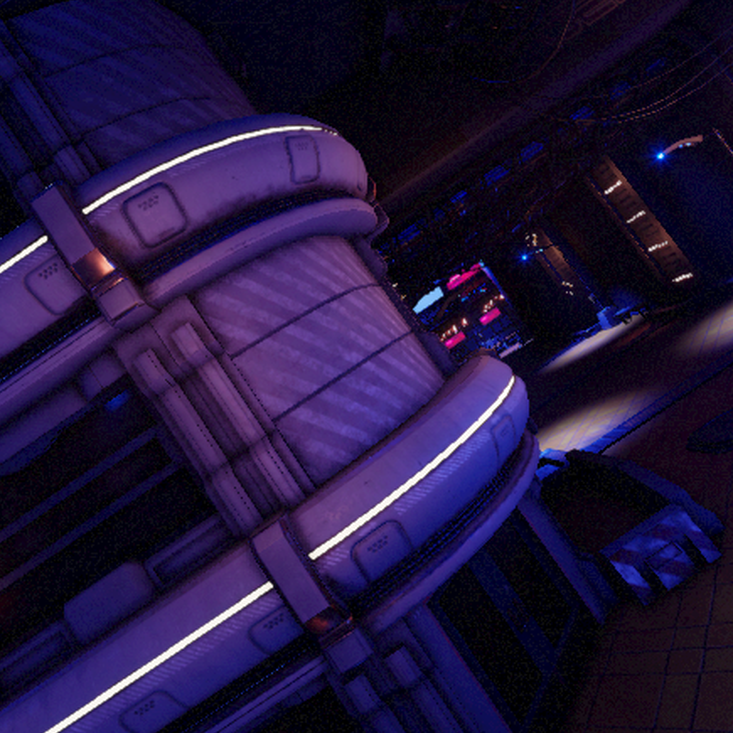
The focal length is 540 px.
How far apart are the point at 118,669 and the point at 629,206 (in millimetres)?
27430

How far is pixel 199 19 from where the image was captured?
969 centimetres

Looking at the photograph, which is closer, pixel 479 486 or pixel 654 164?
pixel 479 486

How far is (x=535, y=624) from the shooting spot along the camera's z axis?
27.7 ft

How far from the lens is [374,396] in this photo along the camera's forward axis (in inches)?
295

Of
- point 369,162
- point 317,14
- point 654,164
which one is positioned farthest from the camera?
point 654,164

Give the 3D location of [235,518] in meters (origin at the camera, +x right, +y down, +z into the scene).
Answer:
(-1.64, 1.87, 6.45)

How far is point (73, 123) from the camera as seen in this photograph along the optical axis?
6.87m

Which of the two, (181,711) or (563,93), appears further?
(563,93)

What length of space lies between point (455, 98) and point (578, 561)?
1228 cm

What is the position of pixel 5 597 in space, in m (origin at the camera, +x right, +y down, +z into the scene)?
(-4.91, 3.15, 6.76)

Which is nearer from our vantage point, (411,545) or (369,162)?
(411,545)

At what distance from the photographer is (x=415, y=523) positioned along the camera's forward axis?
6.16m

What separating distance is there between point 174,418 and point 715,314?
877 inches

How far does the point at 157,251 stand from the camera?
6312 mm

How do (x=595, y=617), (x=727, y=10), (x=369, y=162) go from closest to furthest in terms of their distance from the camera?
(x=595, y=617), (x=369, y=162), (x=727, y=10)

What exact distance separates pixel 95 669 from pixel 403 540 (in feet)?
12.3

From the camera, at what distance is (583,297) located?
34869 millimetres

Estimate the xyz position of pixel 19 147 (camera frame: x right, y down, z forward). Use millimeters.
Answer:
(-4665, -2934, 6702)

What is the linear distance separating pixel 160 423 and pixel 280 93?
1024 centimetres

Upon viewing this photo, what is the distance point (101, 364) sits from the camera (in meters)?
6.70

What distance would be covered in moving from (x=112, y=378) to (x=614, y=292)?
31.7 metres

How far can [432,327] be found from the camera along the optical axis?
5203 centimetres
